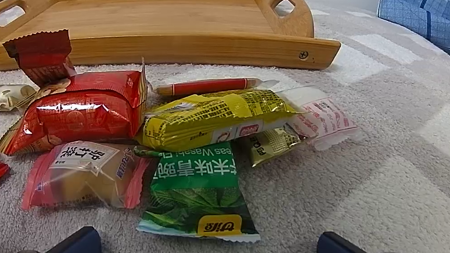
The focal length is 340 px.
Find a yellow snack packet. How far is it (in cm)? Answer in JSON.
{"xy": [193, 121], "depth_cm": 14.7}
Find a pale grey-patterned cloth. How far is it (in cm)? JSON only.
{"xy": [444, 174], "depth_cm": 18.4}
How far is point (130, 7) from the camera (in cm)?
38.9
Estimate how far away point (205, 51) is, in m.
0.258
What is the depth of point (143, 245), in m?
0.148
